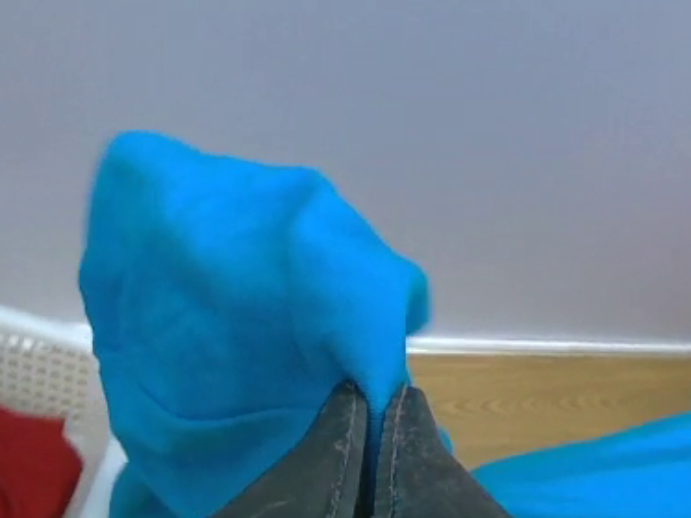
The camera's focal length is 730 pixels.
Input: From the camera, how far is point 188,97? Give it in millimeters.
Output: Roughly 488 millimeters.
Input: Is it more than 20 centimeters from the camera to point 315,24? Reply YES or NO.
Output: YES
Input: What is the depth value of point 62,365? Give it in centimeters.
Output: I'd say 57 centimeters.
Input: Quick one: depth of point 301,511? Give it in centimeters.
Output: Point 301,511 sits about 8 centimeters away.
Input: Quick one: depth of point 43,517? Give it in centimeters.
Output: Around 54 centimeters.
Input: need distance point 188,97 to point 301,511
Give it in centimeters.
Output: Best guess: 44 centimeters.
